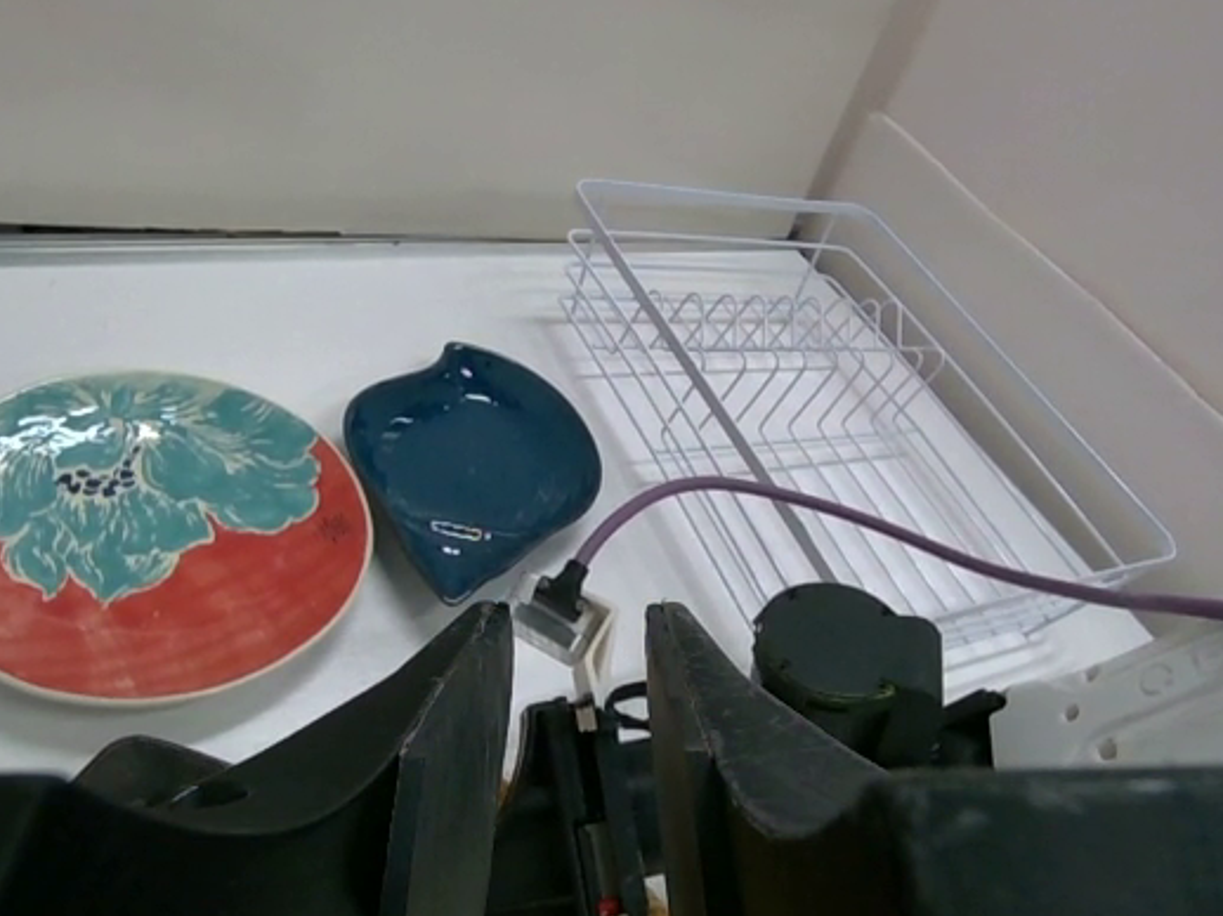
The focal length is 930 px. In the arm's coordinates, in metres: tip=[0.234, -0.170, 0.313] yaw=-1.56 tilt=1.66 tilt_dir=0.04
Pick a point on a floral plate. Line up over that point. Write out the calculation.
Floral plate: pixel (123, 539)
Going straight down, the gripper lands: below the picture
Gap right in the picture: about -0.153 m
Gap up in the picture: about 0.226 m
Picture right, in the arm's axes = (cos(yaw), sin(yaw)) = (cos(-1.56), sin(-1.56)) = (0.011, -1.000)
Picture up, in the arm's axes = (-sin(yaw), cos(yaw)) = (1.000, 0.011)
Move = gap right * picture right + gap up * picture up = -0.153 * (0.011, -1.000) + 0.226 * (1.000, 0.011) = (0.224, 0.155) m
Goal = tip + move = (0.234, -0.170) + (0.224, 0.155) = (0.458, -0.015) m
Length of the move = sqrt(0.224^2 + 0.155^2) = 0.272 m
Lined up already (within 0.02 m)? 0.272 >= 0.02, so no
